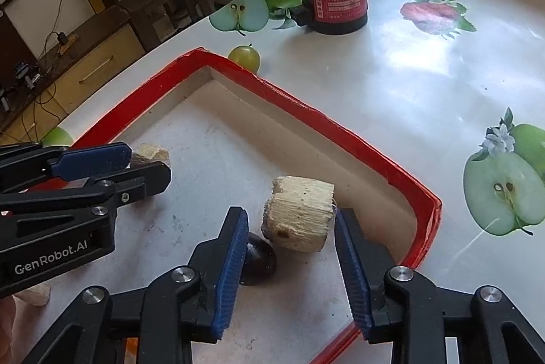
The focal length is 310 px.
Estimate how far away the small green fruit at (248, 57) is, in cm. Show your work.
True size ~ 2.4 cm
Edges: (233, 48), (260, 64)
Size in pixels = sqrt((260 - 233)**2 + (64 - 48)**2) = 31 px
Distance from the camera = focal length * true size / size in pixels = 310 * 2.4 / 31 = 24.0 cm
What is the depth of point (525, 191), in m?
0.140
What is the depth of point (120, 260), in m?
0.158
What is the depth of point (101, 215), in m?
0.101
